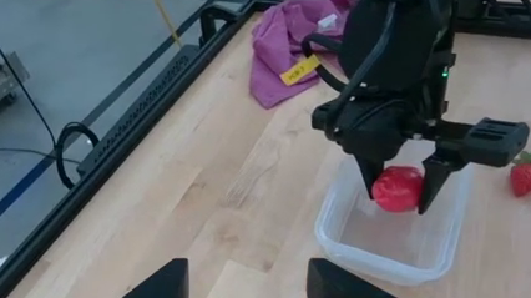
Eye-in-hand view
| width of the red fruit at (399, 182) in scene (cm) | 4 |
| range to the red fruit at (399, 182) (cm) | 38 |
